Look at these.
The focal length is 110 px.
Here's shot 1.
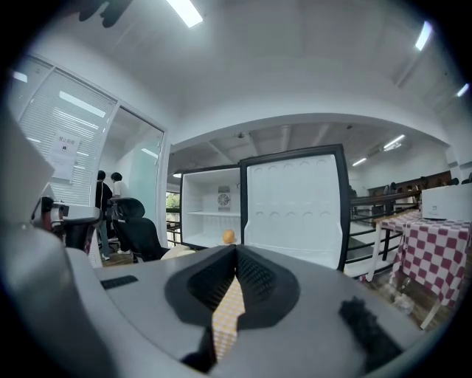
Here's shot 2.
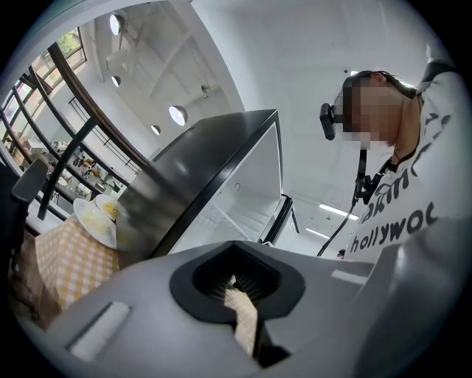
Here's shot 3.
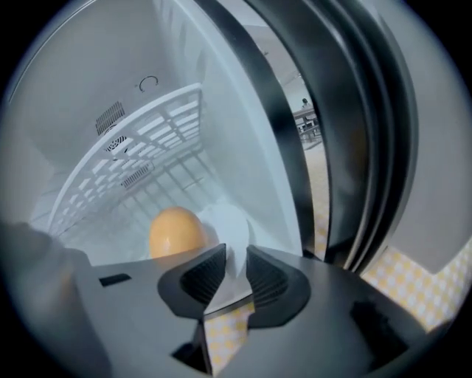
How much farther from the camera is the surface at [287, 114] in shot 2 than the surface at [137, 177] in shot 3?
193.0 cm.
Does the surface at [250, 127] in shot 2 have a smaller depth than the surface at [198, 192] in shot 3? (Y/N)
Y.
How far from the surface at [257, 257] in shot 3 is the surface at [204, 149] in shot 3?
About 20.9 cm.
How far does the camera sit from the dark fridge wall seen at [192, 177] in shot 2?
About 16.3 cm.
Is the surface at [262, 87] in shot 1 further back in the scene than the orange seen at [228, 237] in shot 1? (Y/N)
Y.
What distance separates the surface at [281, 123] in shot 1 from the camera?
About 135.1 cm.
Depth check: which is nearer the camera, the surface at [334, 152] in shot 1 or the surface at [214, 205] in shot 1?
The surface at [334, 152] in shot 1.
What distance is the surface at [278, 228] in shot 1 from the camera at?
About 36.5 cm.
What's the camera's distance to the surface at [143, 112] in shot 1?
About 119.7 cm.
